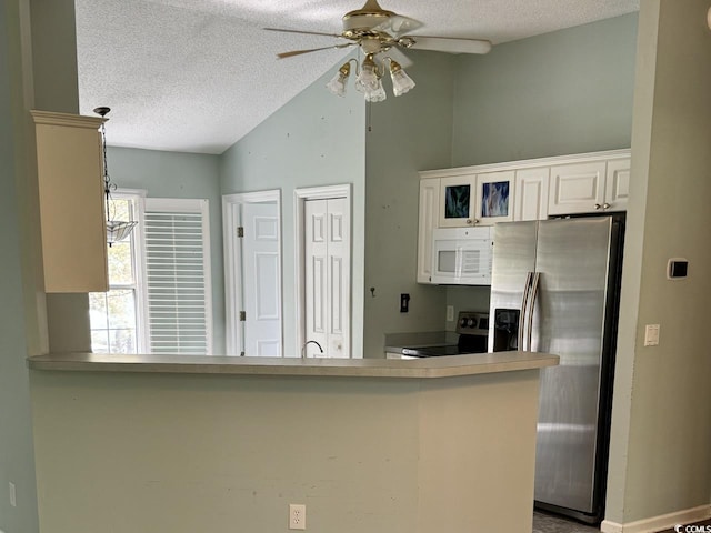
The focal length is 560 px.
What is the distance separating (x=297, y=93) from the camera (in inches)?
184

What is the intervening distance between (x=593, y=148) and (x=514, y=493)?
7.98 ft

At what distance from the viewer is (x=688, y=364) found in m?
3.21

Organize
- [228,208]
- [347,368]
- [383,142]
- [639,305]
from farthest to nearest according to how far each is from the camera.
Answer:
[228,208], [383,142], [639,305], [347,368]

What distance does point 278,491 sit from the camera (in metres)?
2.38

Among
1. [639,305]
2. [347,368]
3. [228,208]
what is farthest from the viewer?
[228,208]

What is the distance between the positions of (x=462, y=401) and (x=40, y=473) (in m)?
1.82

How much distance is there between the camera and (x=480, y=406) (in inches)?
94.5

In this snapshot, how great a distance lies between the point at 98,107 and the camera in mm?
4266

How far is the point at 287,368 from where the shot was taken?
7.37 ft

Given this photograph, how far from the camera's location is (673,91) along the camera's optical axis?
3002 millimetres

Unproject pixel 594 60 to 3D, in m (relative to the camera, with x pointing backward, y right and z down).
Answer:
(-3.82, 1.62, -1.40)

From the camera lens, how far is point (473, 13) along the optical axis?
11.8ft

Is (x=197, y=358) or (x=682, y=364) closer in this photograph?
(x=197, y=358)

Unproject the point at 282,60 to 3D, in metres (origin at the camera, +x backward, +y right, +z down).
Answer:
(-4.16, -0.54, -1.52)

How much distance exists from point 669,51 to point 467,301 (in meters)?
2.24

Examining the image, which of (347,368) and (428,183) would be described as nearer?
(347,368)

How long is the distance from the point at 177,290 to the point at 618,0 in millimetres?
4305

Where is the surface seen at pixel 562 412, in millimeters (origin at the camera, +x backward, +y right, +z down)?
(-3311, 1216, 857)

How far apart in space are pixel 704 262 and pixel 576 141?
1.21 m

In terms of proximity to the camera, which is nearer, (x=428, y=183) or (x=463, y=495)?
(x=463, y=495)

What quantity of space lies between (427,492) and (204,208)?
4004mm

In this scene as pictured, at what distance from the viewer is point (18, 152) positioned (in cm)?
237
